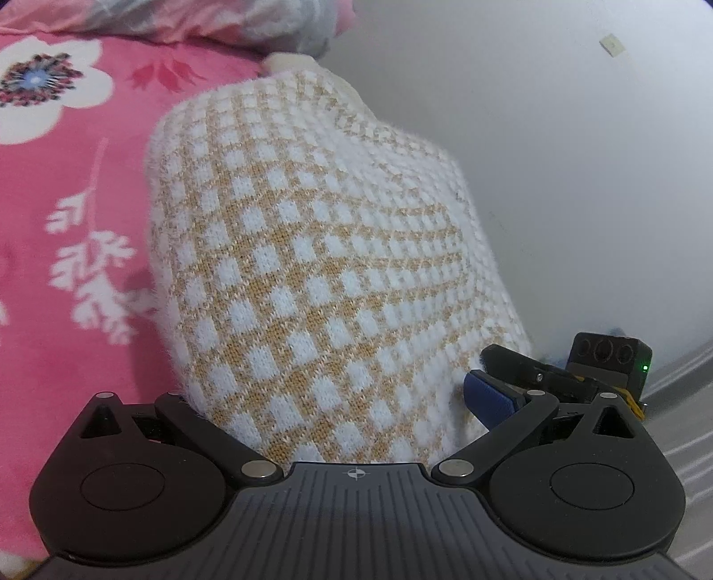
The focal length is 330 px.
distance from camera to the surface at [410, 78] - 122 cm
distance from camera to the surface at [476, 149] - 119 cm
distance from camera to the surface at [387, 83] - 128 cm
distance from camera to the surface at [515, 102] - 104 cm
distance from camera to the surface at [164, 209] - 10 cm
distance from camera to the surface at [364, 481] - 6 cm
